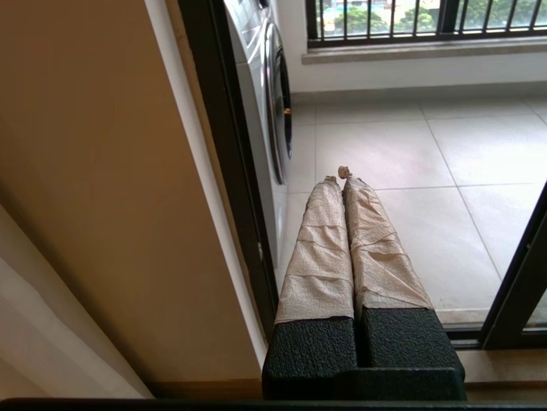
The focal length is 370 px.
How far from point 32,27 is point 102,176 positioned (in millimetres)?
183

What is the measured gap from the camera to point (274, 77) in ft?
3.473

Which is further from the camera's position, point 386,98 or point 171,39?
point 386,98

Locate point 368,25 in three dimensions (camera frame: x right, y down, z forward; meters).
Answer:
(0.526, -0.993, 2.000)

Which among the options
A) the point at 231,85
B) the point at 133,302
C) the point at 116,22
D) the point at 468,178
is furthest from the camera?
the point at 468,178

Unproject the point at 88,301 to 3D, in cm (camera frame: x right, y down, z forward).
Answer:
(-34.1, 17.8, 71.2)

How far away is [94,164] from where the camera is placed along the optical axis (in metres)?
0.493

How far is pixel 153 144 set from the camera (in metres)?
0.467

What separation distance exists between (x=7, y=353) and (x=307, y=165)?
1.328m

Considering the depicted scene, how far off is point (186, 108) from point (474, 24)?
2.078m

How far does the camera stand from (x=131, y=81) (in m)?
0.414

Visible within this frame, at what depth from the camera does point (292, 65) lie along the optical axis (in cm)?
206.9

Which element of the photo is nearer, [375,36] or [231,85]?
[231,85]

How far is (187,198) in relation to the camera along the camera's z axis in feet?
1.728

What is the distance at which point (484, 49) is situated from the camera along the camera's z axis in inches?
74.17

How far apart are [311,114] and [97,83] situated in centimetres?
168.4

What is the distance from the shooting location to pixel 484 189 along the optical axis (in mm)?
1428

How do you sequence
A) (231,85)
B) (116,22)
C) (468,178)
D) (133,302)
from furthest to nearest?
1. (468,178)
2. (133,302)
3. (231,85)
4. (116,22)

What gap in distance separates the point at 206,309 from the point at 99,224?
0.261 metres

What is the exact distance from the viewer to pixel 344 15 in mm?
1993

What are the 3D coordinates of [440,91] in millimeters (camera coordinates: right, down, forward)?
(947, -649, 2014)

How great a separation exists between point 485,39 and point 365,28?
658mm

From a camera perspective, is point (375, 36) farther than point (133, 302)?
Yes
